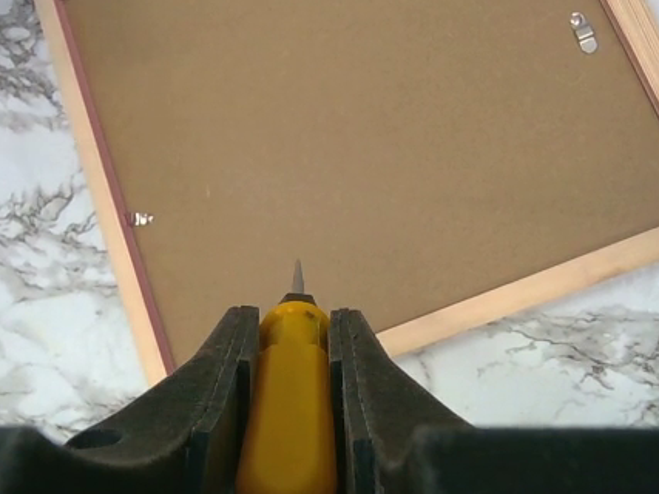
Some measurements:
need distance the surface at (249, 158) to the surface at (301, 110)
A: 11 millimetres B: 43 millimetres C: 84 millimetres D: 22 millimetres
B: 43 millimetres
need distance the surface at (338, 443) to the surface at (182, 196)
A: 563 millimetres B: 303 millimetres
B: 303 millimetres
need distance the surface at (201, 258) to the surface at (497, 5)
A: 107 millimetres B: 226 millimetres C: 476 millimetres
B: 226 millimetres
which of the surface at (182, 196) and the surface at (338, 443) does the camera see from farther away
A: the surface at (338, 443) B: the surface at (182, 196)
B: the surface at (182, 196)
